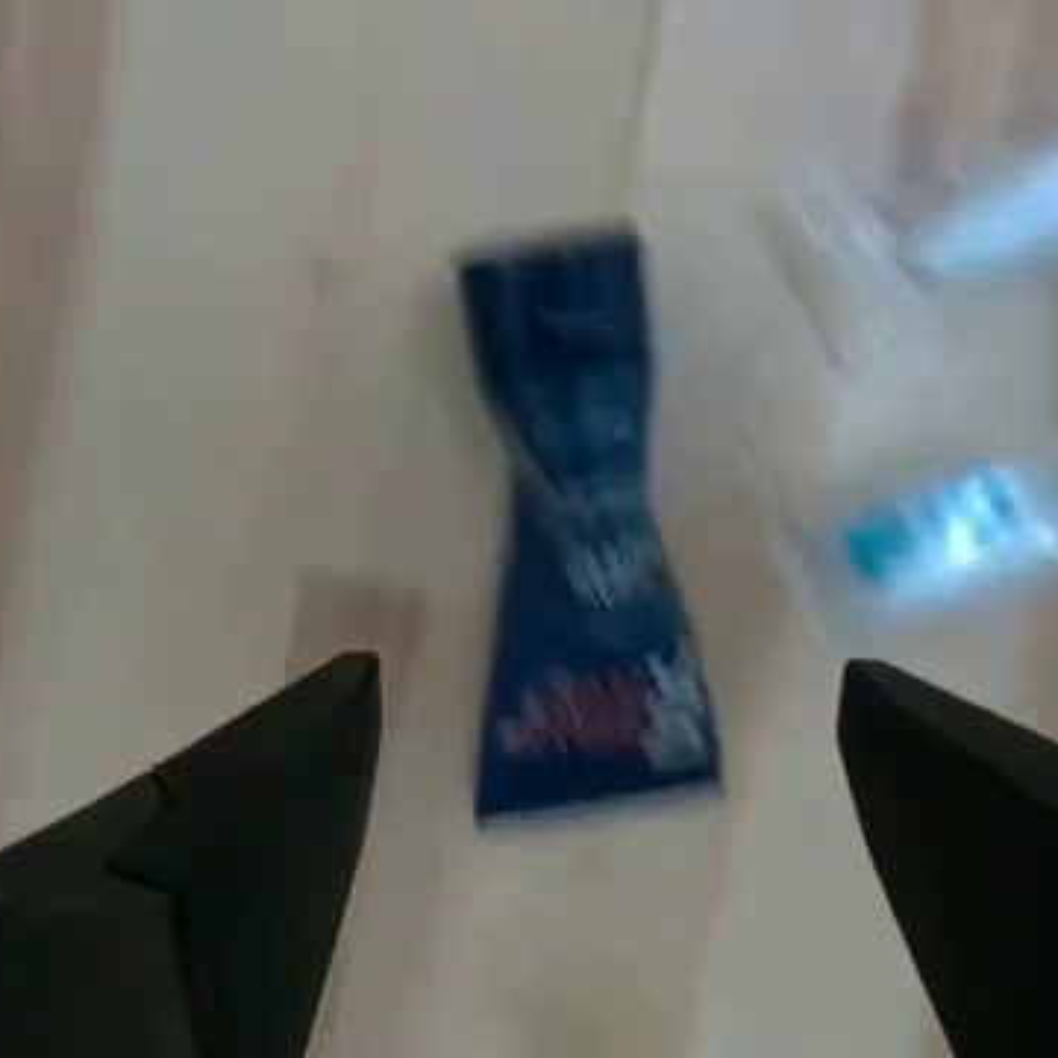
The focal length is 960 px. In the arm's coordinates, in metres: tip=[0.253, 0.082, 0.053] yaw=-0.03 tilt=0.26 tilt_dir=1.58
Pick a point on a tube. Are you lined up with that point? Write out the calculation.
Tube: pixel (606, 706)
Going straight down, the gripper lands at: (591, 623)
Offset right in the image: about 0.002 m
Offset up in the image: about -0.015 m
Image right, in the arm's axes = (cos(yaw), sin(yaw)) = (cos(-0.03), sin(-0.03)) = (1.000, -0.030)
Image up, in the arm's axes = (-sin(yaw), cos(yaw)) = (0.030, 1.000)
Move = offset right * image right + offset up * image up = 0.002 * (1.000, -0.030) + (-0.015) * (0.030, 1.000) = (0.002, -0.015) m
Goal = tip + move = (0.253, 0.082) + (0.002, -0.015) = (0.255, 0.067) m
Length of the move = sqrt(0.002^2 + (-0.015)^2) = 0.015 m
Lined up (within 0.02 m)? 0.015 < 0.02, so yes
